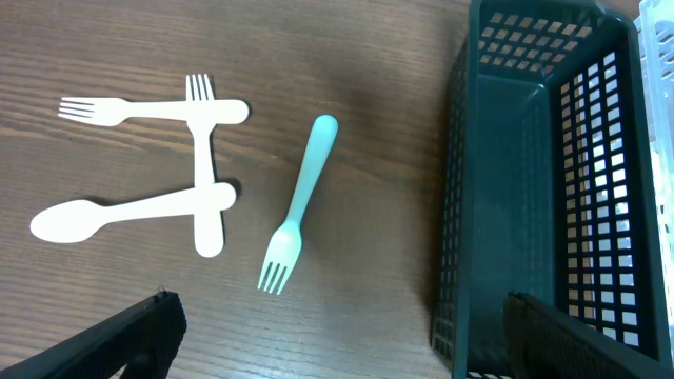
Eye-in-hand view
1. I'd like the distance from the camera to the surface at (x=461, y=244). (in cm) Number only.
20.7
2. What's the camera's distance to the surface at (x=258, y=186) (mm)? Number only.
296
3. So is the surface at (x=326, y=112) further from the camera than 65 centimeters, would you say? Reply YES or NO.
NO
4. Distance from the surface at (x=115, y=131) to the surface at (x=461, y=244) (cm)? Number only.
30.0
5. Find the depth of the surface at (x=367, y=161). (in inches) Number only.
12.1
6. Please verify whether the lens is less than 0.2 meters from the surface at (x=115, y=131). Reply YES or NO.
NO
